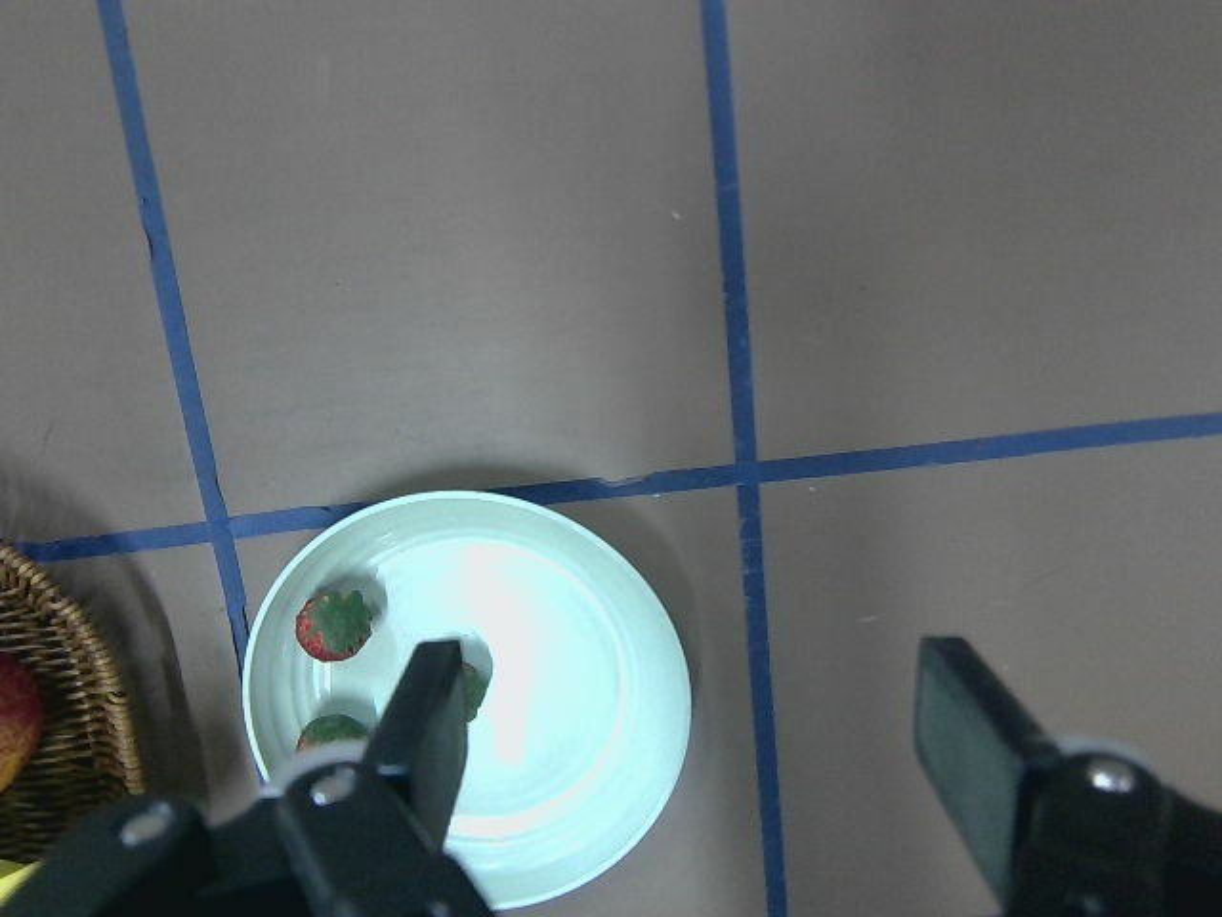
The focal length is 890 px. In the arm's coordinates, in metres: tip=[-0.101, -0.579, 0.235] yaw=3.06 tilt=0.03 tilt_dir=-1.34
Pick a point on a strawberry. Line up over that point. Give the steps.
Strawberry: at (333, 621)
Going straight down, the gripper lands at: (669, 449)
Offset right in the image ~ -0.142 m
Offset up in the image ~ -0.067 m
Image right, in the arm's axes = (cos(yaw), sin(yaw)) = (cos(3.06), sin(3.06)) = (-0.997, 0.082)
Image up, in the arm's axes = (-sin(yaw), cos(yaw)) = (-0.082, -0.997)
Move = offset right * image right + offset up * image up = -0.142 * (-0.997, 0.082) + (-0.067) * (-0.082, -0.997) = (0.147, 0.055) m
Goal = tip + move = (-0.101, -0.579) + (0.147, 0.055) = (0.046, -0.524) m
Length of the move = sqrt(0.147**2 + 0.055**2) = 0.157 m
Lined up before the move (within 0.02 m)? 0.157 >= 0.02, so no
